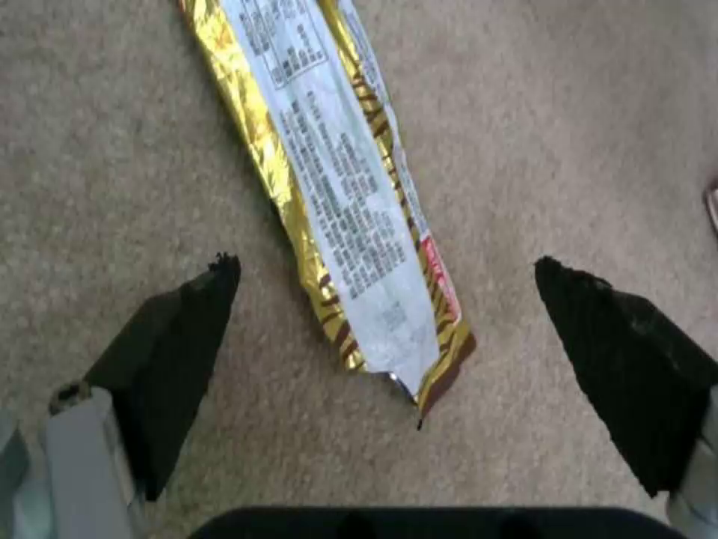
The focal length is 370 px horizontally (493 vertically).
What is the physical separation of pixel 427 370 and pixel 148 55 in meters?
0.13

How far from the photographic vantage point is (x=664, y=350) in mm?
77

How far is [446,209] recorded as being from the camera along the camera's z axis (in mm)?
170

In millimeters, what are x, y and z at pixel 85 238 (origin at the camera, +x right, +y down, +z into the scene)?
(-78, -7, 104)

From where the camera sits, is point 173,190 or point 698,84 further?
point 698,84

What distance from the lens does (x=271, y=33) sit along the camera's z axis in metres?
0.13

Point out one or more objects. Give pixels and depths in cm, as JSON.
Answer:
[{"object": "snack wrapper", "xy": [352, 216], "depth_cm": 12.8}]

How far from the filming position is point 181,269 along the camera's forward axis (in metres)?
0.12

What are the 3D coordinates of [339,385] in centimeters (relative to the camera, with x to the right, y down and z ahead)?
(-0.7, 3.3, 13.8)

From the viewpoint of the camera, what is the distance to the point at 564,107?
22.4 centimetres

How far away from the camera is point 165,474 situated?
0.08 metres

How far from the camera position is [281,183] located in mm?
122

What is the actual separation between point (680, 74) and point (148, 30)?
403 mm

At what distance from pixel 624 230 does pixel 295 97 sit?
0.24 metres

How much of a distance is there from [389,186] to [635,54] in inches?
10.39

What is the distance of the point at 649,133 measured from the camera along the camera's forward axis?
0.910ft

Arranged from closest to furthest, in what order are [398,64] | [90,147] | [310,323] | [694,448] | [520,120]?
[694,448], [90,147], [310,323], [398,64], [520,120]

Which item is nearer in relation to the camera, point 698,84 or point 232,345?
point 232,345
